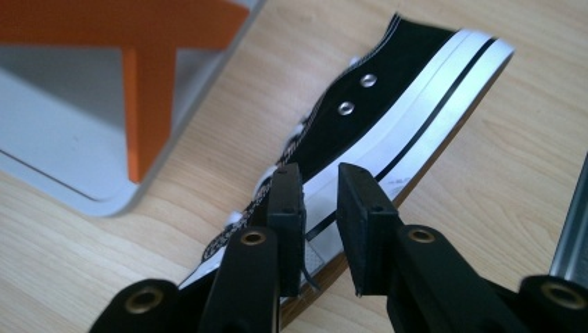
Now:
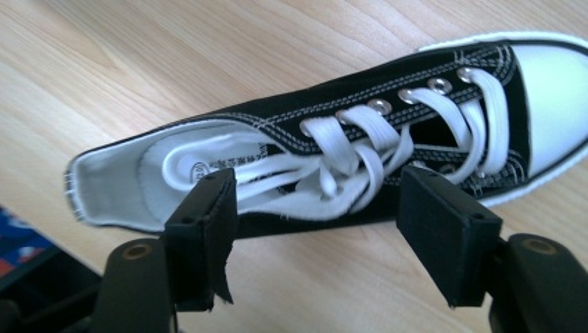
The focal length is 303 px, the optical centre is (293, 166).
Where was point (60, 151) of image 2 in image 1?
out of view
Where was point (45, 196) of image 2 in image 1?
out of view
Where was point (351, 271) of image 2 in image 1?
out of view
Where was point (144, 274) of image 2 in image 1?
on the gripper
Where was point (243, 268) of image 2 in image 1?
out of view
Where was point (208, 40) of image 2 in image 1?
[41, 281]
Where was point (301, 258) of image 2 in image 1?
out of view
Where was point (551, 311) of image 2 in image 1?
on the gripper
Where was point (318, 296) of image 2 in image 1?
out of view
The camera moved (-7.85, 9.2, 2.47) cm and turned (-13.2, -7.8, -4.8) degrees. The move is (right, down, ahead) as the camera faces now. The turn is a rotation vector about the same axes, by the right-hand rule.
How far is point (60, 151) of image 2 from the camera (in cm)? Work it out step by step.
In image 1: out of view, so can't triangulate
Estimated depth ≈ 19.9 cm
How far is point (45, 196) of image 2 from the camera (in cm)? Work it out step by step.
In image 1: out of view, so can't triangulate
Estimated depth ≈ 20.1 cm
